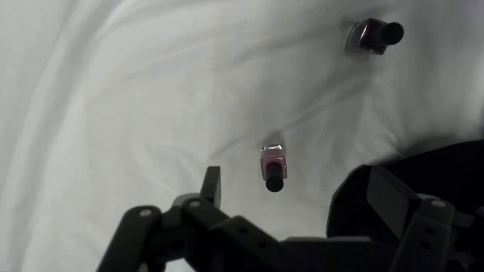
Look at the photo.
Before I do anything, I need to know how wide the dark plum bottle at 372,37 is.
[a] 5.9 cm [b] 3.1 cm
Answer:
b
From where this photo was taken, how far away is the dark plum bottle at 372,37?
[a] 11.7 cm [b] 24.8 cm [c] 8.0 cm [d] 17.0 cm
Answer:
b
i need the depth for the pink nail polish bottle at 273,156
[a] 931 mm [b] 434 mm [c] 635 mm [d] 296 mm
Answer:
d
